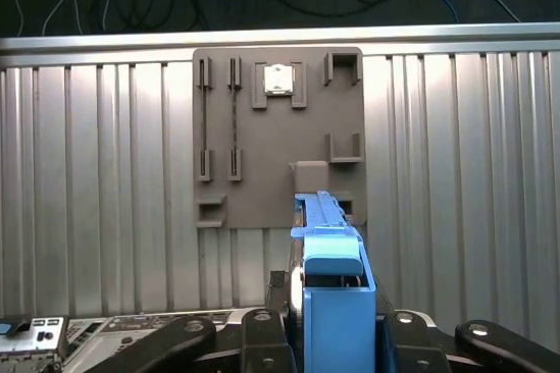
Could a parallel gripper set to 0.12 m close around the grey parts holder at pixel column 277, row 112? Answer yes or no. No.
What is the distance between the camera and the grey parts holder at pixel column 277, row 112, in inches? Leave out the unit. 19.0
